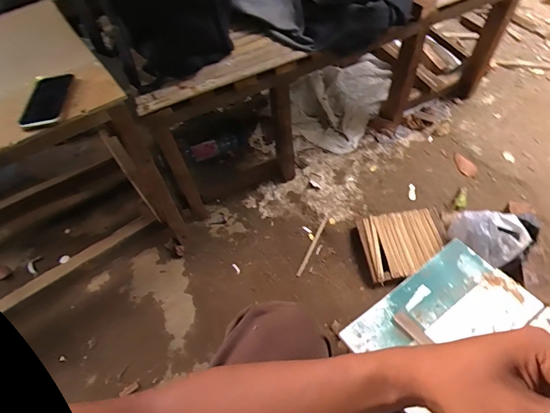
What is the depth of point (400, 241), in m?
1.023
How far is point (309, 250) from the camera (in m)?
1.077
